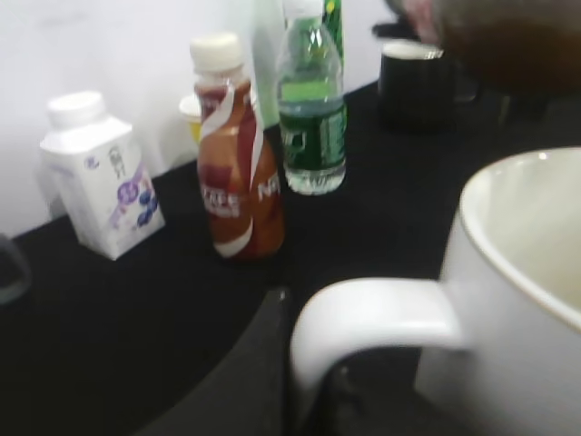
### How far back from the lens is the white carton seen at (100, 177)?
Roughly 32.8 cm from the viewpoint.

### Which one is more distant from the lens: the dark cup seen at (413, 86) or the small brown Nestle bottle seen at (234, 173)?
the dark cup

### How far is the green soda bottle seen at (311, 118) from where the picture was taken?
That's 37.5 cm.

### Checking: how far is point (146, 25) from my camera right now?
Looks like 42.6 cm.

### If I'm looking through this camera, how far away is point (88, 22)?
That's 38.8 cm.

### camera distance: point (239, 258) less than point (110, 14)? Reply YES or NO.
YES

